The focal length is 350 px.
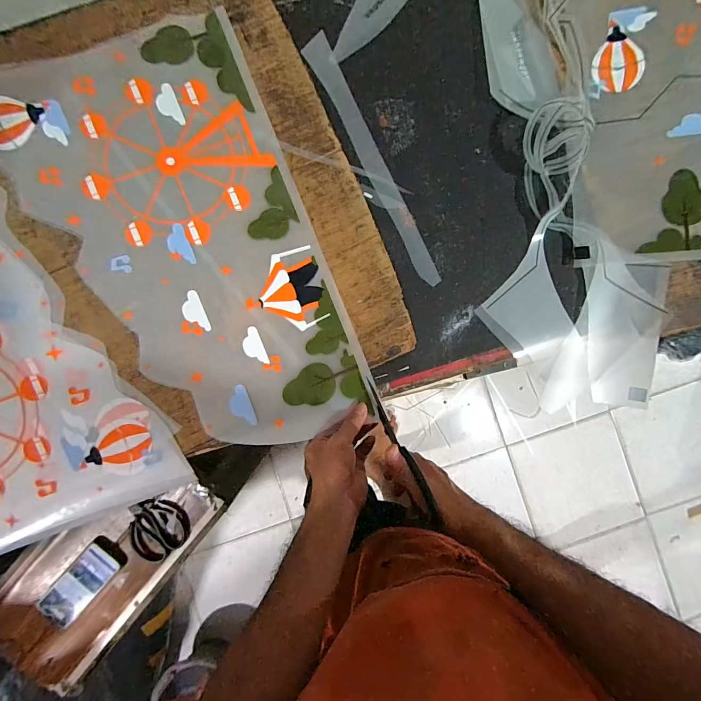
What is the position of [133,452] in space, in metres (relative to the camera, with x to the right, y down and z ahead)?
(-0.293, 0.138, 0.480)

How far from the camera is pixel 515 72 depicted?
1.664 ft

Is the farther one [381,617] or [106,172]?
[106,172]

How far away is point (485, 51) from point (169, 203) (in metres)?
0.491

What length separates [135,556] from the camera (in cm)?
67.0

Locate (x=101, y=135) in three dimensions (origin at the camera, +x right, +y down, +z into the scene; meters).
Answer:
(-0.336, -0.291, 0.479)

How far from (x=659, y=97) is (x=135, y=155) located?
727mm

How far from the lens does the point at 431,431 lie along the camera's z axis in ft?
4.129

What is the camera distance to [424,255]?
1.668ft

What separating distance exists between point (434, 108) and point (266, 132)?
9.47 inches

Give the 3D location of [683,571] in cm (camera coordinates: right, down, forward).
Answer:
(120.2, 79.7, 128.0)

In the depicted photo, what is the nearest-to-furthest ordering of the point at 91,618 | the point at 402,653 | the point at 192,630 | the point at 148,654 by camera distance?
the point at 402,653, the point at 91,618, the point at 148,654, the point at 192,630

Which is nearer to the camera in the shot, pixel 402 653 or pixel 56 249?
pixel 402 653

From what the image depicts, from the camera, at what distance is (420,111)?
1.665 ft

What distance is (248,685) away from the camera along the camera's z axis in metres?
0.290

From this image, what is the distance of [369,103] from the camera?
50.5 centimetres

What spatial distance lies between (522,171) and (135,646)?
1560 millimetres

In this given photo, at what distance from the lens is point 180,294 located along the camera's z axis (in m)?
0.486

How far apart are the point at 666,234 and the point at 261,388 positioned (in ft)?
1.968

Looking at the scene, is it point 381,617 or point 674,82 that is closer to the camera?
point 381,617

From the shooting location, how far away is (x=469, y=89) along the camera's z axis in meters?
0.505

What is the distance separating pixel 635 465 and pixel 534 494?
39.4cm

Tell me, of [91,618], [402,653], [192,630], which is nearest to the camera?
[402,653]
